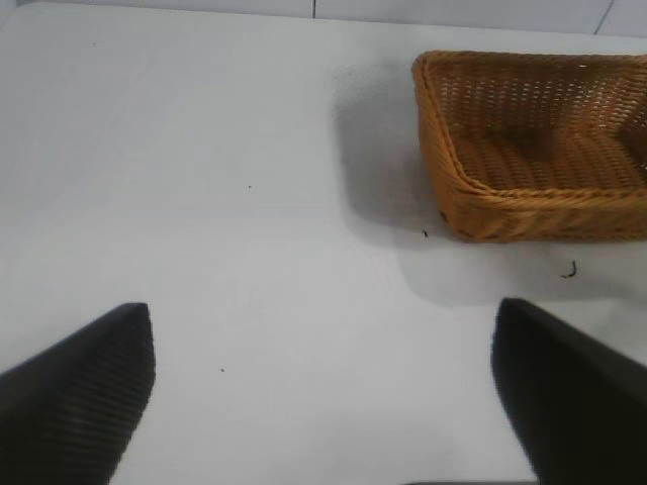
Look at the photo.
<question>Note to self: check how much farther pixel (x=54, y=20) is from the camera than pixel (x=225, y=172). [cm]</question>
<answer>12.7 centimeters</answer>
<question>please estimate depth for pixel (x=408, y=235)
[cm]</question>
<answer>46.8 centimeters</answer>
<question>Is pixel (x=311, y=301) more remote from the camera than pixel (x=577, y=134)? Answer yes or no.</question>
<answer>no</answer>
<question>Work out how far pixel (x=225, y=172) is from pixel (x=135, y=296). [cm]</question>
<answer>14.9 centimeters</answer>
